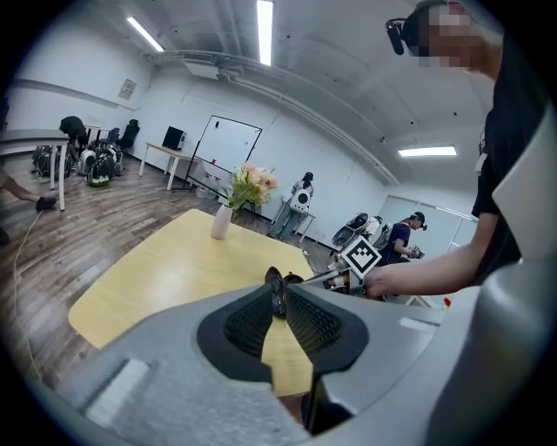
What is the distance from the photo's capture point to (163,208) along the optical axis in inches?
70.28

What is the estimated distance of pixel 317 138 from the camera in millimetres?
3286

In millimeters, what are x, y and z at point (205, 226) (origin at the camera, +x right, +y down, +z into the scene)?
(-309, 22, 516)

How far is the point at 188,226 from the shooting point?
446mm

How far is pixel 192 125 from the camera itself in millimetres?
2899

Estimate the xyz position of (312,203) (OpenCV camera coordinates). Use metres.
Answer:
(1.002, -0.515, 3.751)

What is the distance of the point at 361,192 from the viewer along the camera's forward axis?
3.765 meters

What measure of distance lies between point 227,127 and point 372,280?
3.071 meters

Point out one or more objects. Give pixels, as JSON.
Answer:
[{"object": "case", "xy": [275, 283]}]

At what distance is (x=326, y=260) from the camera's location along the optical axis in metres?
3.189

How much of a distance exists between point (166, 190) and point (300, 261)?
3.272 metres

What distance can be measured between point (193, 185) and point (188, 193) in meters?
0.786

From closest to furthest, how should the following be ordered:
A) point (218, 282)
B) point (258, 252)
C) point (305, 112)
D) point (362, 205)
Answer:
1. point (218, 282)
2. point (258, 252)
3. point (305, 112)
4. point (362, 205)

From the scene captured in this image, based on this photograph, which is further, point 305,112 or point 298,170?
point 298,170

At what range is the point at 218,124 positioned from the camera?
225.1 cm

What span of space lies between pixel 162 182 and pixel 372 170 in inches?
241.52

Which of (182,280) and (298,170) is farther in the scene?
(298,170)

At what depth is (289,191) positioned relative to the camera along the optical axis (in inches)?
142.45
